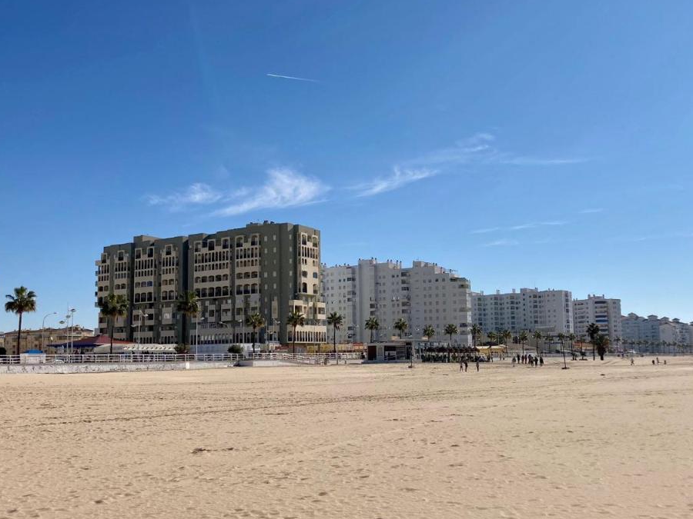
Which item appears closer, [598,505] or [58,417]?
[598,505]

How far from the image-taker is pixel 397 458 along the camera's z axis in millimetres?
11863

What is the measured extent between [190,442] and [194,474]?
395 centimetres

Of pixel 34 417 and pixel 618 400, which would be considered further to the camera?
pixel 618 400

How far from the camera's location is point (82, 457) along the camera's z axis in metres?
12.3

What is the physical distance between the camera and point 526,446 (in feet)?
43.4

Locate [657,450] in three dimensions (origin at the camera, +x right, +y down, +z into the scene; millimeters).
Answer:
(6551, 4028, 12476)

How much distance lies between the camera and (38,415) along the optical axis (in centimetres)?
2030

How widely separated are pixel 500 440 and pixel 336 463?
4.62 metres

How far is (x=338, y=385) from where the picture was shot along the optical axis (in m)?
39.1

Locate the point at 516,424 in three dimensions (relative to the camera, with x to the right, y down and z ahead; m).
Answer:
(4.89, 4.78, 17.24)

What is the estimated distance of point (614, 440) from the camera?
13892 mm

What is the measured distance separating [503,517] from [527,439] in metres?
7.16

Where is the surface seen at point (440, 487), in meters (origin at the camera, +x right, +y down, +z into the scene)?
(1.46, 3.55, 9.28)

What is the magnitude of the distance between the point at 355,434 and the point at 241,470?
5070mm

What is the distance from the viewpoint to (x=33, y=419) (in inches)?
751

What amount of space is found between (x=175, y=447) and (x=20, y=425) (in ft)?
21.9

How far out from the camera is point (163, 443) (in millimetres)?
14169

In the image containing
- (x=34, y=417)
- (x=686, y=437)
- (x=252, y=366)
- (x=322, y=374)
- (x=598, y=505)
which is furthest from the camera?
(x=252, y=366)

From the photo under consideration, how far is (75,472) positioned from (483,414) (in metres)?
13.3

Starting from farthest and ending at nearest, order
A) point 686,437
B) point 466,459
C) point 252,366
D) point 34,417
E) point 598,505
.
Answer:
point 252,366
point 34,417
point 686,437
point 466,459
point 598,505

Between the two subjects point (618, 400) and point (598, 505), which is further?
point (618, 400)

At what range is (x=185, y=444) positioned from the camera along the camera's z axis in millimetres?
14072
